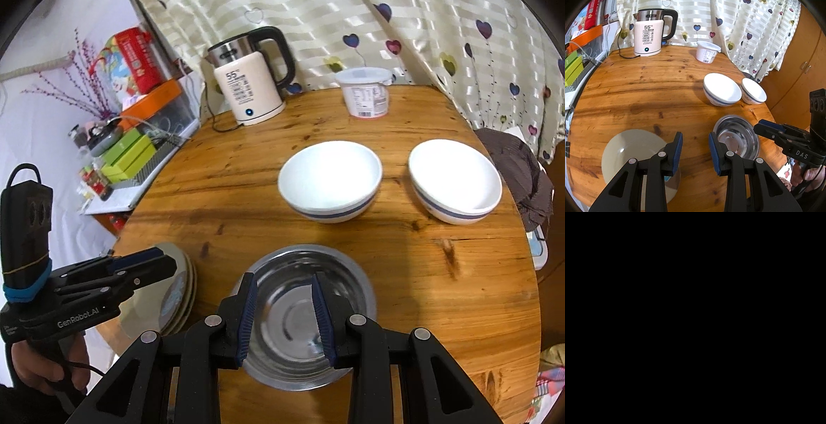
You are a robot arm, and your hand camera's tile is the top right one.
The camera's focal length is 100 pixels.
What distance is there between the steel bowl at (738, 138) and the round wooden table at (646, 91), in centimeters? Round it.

Just about 28 cm.

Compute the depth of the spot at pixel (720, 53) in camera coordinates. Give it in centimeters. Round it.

The camera is 60 cm from the spot at pixel (720, 53).

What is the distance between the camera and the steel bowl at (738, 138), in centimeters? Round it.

Its depth is about 23 cm.

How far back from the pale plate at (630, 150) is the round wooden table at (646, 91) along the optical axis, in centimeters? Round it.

Just about 11 cm.

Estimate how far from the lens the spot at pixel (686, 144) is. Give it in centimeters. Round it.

Depth: 21 cm.

